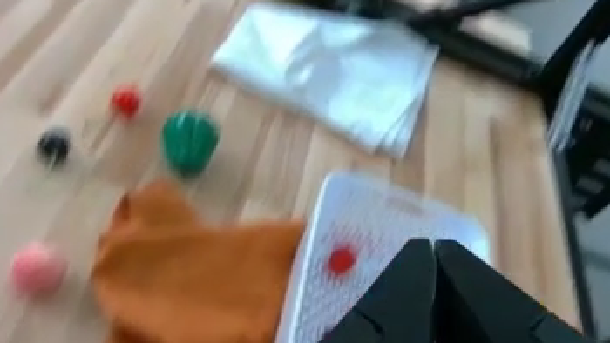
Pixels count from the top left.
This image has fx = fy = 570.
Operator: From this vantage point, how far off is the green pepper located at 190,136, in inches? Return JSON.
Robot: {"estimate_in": 19.0}
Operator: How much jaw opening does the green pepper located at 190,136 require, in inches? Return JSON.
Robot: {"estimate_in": 1.8}
